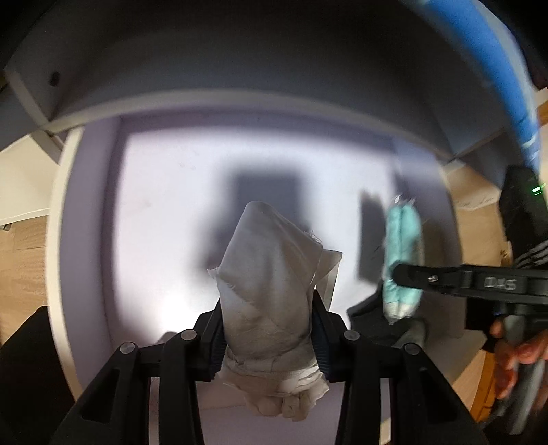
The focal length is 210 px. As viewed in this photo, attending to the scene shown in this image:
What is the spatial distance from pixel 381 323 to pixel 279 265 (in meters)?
0.167

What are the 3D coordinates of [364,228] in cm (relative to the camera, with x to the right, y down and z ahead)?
(11.8, -1.1, 24.4)

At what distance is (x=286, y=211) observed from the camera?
0.222m

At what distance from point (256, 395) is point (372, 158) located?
30.8 centimetres

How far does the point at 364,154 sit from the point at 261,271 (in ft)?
0.821

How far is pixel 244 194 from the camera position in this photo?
214 millimetres

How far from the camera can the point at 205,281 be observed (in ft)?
0.611

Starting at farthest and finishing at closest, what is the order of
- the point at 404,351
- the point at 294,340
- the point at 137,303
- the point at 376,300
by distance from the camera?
the point at 376,300
the point at 137,303
the point at 294,340
the point at 404,351

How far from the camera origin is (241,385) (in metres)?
0.100

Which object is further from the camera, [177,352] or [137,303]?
[137,303]

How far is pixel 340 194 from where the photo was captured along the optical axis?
242 millimetres

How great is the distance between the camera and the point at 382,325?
19.1cm

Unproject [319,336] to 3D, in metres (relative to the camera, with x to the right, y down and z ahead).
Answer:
(0.023, 0.046, 0.088)

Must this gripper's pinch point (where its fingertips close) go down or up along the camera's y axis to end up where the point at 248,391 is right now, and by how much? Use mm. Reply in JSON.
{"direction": "down", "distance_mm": 56}

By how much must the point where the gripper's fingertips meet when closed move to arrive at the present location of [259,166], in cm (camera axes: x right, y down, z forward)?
(-1.0, -11.1, 9.1)

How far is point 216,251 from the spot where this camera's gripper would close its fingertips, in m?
0.086

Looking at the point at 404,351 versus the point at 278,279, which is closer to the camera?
the point at 404,351

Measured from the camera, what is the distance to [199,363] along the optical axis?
70mm

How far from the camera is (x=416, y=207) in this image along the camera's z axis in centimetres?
25.6

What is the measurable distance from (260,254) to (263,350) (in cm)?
5.0

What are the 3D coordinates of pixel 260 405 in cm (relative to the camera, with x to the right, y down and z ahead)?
(-0.6, 10.2, 9.7)

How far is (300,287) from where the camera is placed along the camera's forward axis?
103mm

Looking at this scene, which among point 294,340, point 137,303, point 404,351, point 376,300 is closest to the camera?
point 404,351

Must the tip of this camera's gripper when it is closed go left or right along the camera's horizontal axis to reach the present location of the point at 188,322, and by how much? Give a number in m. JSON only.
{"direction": "left", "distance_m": 0.074}

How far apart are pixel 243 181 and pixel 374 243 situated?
0.175 metres

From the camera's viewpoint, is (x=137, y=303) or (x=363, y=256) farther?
(x=363, y=256)

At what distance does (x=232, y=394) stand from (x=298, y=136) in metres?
0.300
